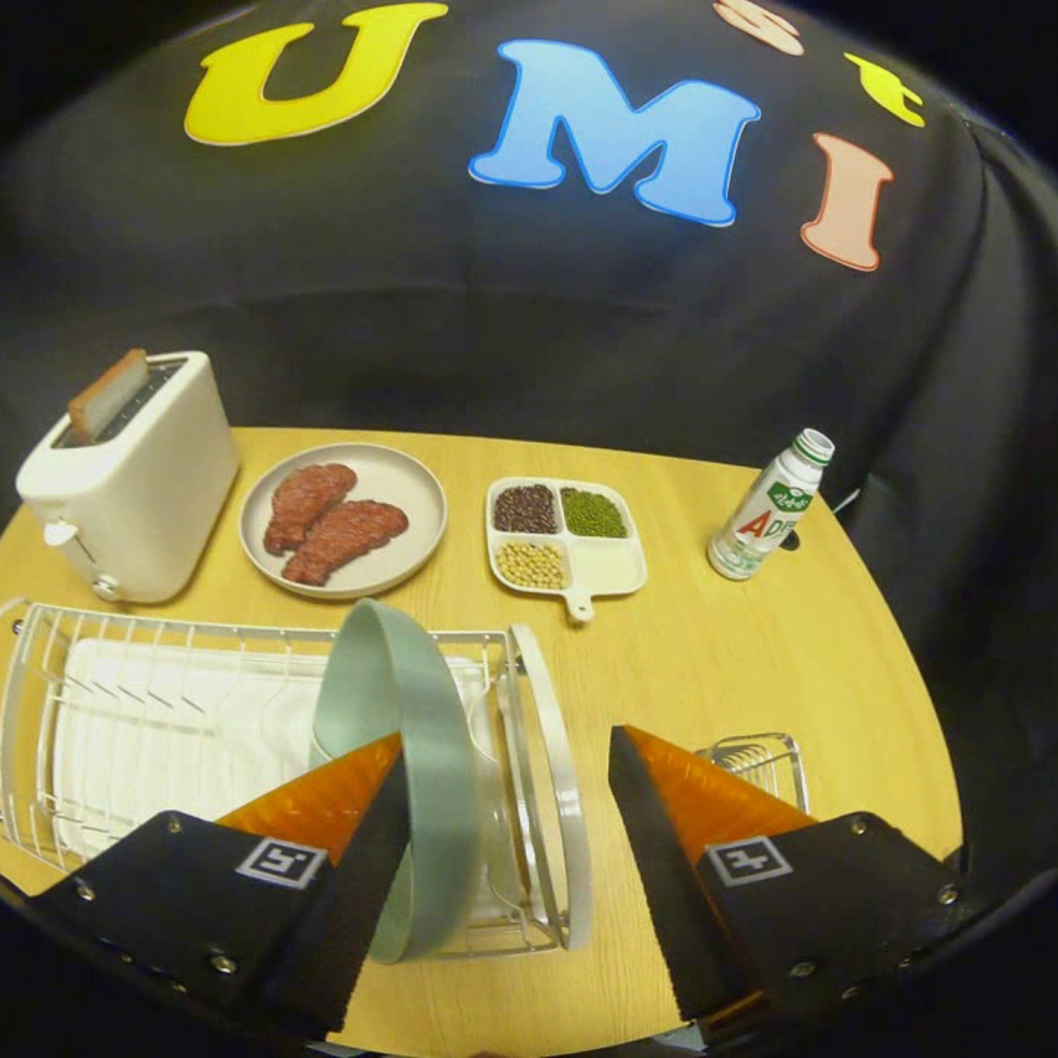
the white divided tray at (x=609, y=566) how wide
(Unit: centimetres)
15.4 cm

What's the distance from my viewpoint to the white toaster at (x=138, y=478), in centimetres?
27.4 cm

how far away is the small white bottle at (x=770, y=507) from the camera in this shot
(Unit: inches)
15.7 in

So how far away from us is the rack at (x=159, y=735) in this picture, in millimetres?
263 mm

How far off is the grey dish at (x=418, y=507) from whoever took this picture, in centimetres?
46.4 cm

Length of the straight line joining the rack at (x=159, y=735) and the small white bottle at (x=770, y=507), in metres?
0.564 m

